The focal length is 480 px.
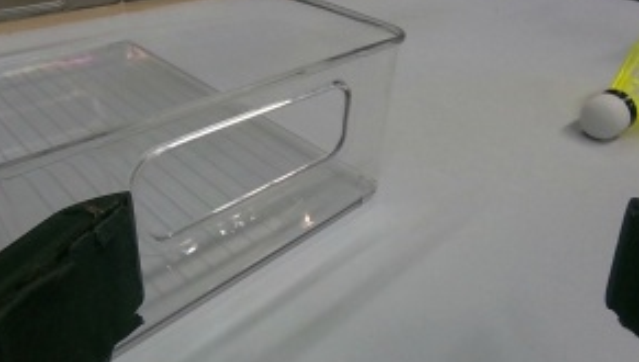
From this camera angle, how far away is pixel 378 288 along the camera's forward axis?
185mm

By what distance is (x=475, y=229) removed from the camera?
0.710 ft

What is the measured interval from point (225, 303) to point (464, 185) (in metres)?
0.136

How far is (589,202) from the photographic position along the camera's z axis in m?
0.237

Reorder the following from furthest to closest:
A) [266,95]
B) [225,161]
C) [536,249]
[225,161] → [536,249] → [266,95]

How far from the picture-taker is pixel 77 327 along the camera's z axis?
0.070 metres

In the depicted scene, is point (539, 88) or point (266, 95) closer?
point (266, 95)

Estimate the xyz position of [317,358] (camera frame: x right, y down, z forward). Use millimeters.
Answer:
(-1, 60, 159)

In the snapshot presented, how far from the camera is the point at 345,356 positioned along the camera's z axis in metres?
0.160

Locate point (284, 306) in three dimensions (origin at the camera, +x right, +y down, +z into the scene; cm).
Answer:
(-1.3, 4.6, 17.6)

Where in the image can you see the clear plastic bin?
[137, 119]

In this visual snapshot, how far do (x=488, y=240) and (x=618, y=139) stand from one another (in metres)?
0.147

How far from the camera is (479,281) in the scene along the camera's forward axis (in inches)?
7.51

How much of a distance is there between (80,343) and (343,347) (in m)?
0.107

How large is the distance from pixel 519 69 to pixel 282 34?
220mm

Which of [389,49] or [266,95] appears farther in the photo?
[389,49]

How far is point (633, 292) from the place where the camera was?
0.266ft

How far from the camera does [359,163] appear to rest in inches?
8.31
